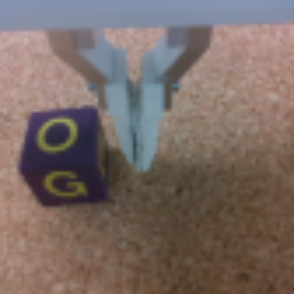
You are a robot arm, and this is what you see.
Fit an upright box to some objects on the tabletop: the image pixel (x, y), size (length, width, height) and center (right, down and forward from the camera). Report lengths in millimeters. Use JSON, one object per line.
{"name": "purple letter cube", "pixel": [64, 155], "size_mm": [36, 35, 35], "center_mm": [-39, 6, 188]}

